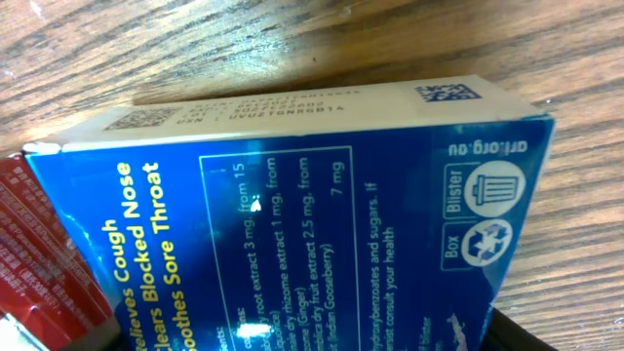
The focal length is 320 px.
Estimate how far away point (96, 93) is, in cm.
7.8
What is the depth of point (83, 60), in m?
0.075
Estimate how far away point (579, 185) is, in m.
0.080
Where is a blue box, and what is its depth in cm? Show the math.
Location: (293, 220)
Opposite edges: (77, 244), (526, 208)
Size in the image = √((526 - 77)² + (244 - 208)²) = 450 px
Actual size ≈ 7.5 cm
Depth = focal length · actual size / size in the image = 320 · 7.5 / 450 = 5.3 cm
